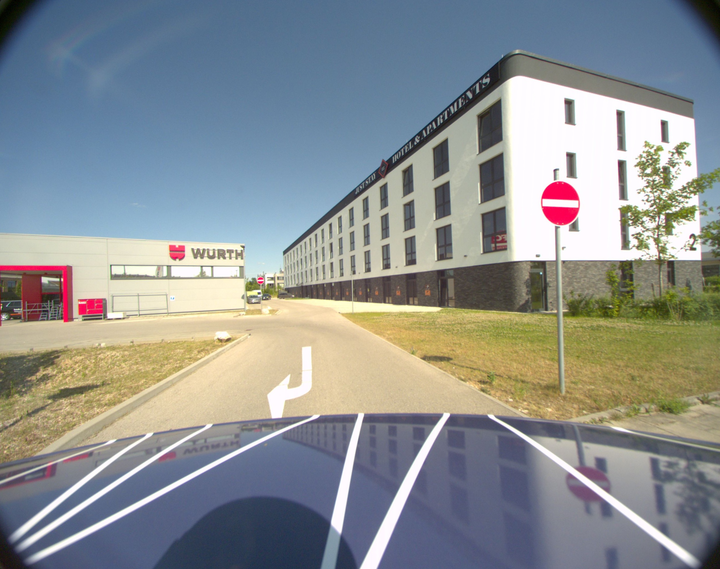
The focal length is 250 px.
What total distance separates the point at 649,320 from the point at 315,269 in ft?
148

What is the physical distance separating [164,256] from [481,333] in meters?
26.0

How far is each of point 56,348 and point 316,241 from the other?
40638 mm

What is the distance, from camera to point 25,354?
367 inches

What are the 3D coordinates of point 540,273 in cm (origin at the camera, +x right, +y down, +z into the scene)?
(1015, -80, 1430)

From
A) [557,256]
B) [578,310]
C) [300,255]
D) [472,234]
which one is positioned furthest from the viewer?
[300,255]

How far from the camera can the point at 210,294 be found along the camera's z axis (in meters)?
23.9

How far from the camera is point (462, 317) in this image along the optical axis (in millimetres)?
13234

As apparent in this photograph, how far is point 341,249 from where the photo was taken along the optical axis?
1505 inches

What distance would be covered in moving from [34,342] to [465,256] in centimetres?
2366

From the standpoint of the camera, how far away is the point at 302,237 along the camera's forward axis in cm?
5900

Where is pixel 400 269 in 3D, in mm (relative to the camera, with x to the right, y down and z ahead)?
(3731, -1645, 23906)

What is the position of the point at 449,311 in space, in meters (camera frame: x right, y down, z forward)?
(5.67, 1.58, 16.34)

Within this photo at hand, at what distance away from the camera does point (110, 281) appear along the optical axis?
68.3 ft

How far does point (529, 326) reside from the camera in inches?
363

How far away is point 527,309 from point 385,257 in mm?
15428

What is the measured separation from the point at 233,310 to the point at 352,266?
1578cm

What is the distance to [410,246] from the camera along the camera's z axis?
76.4 ft

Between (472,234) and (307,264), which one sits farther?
(307,264)

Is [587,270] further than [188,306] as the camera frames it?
No

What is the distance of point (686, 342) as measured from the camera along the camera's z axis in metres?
6.18

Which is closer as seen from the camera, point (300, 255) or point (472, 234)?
point (472, 234)

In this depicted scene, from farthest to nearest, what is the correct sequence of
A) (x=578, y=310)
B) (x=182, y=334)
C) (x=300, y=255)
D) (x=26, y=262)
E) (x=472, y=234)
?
1. (x=300, y=255)
2. (x=26, y=262)
3. (x=472, y=234)
4. (x=182, y=334)
5. (x=578, y=310)
